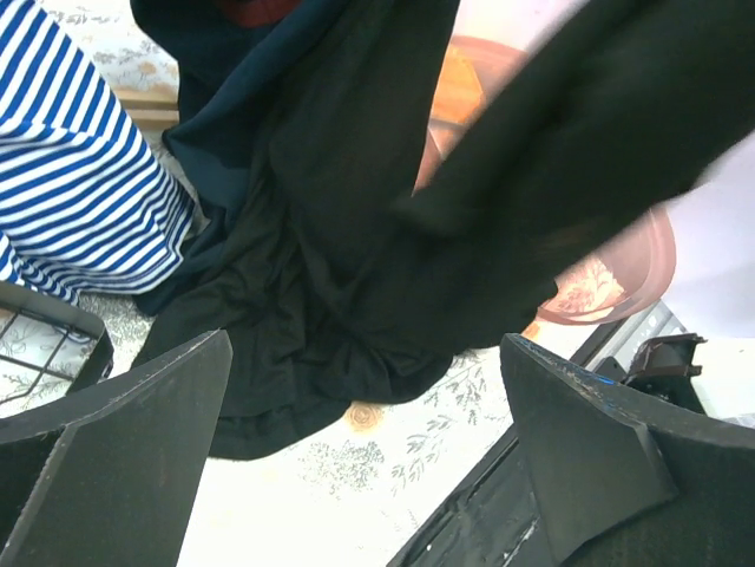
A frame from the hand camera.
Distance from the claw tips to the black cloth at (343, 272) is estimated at 25.6 cm.
